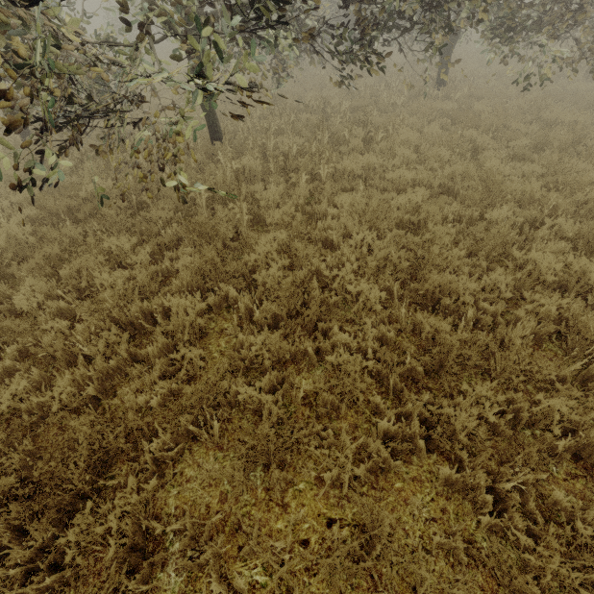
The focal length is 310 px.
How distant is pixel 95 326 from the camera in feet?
12.9

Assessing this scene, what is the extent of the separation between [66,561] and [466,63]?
24.0 metres

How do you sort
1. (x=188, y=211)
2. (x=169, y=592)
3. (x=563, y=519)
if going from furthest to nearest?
1. (x=188, y=211)
2. (x=563, y=519)
3. (x=169, y=592)

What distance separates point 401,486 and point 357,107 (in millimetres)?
12298

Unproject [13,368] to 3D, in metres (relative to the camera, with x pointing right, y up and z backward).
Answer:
(-3.46, -0.88, -3.80)

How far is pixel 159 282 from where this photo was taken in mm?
4896

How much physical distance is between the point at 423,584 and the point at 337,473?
0.91 m

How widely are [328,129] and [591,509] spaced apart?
991cm

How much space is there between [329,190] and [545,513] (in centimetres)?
562

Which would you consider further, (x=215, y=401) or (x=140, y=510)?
(x=215, y=401)

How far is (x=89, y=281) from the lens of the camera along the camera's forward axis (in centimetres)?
462

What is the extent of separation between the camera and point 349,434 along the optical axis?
3.17m

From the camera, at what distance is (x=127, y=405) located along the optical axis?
333cm

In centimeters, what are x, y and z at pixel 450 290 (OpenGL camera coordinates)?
(202, 8, -403)

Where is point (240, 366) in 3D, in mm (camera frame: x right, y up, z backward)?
(-675, -836, -3702)

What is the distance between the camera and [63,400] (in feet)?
10.8

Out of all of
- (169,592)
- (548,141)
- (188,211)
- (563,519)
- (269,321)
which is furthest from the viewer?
(548,141)

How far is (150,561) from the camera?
240cm

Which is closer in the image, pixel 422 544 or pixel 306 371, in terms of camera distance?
pixel 422 544

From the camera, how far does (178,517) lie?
2724 mm

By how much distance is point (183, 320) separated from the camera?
3.79 m

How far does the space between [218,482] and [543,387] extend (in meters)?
3.61

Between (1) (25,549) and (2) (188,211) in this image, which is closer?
(1) (25,549)
